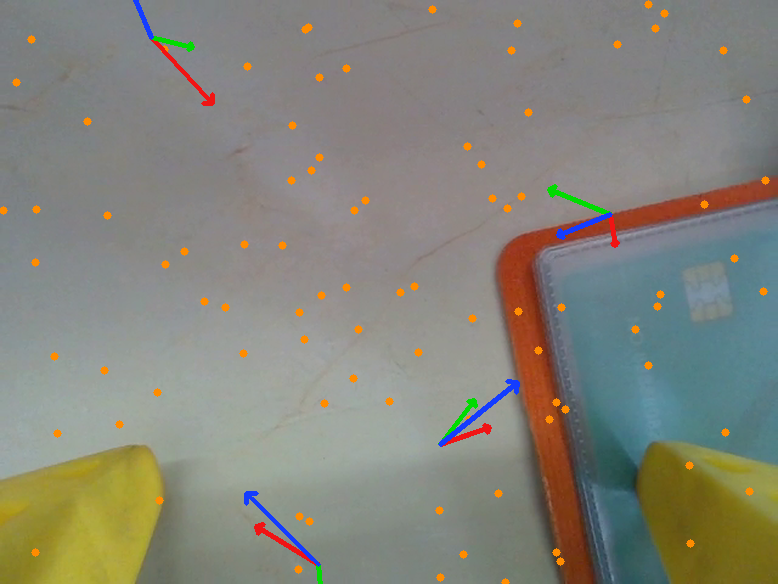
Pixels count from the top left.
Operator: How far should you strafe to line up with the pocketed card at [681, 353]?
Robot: The left/right gap between the gripper fingers and the pocketed card at [681, 353] measures 5.8 centimeters right.
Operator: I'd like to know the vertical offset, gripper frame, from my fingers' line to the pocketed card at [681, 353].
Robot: According to the wrist camera, the pocketed card at [681, 353] sits relative to the claw's center line at 1.9 centimeters up.
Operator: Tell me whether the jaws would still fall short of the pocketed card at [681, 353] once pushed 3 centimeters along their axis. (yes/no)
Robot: no
